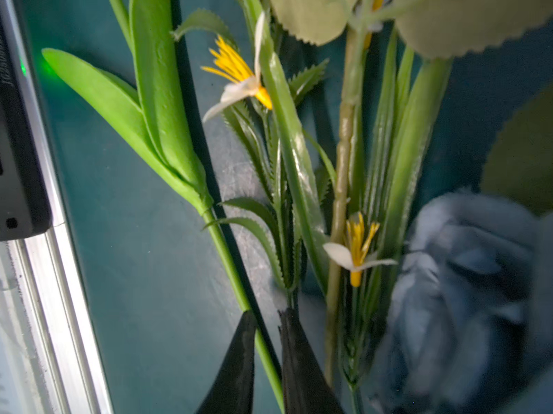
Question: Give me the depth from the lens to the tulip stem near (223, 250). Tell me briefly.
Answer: I'd estimate 107 mm.

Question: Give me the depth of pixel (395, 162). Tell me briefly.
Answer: I'd estimate 80 mm.

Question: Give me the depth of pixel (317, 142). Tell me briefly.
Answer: I'd estimate 92 mm.

